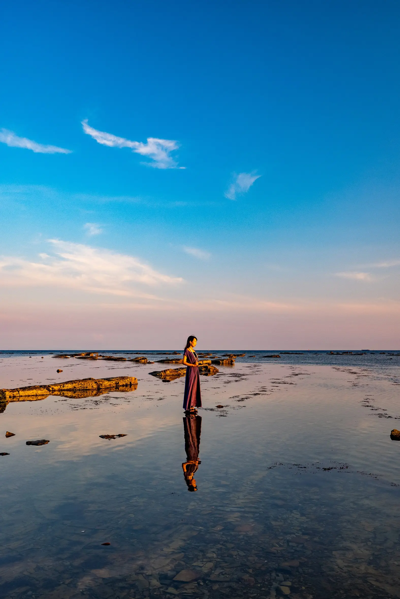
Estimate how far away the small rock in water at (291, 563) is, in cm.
445.7
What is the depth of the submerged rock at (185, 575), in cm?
424.2
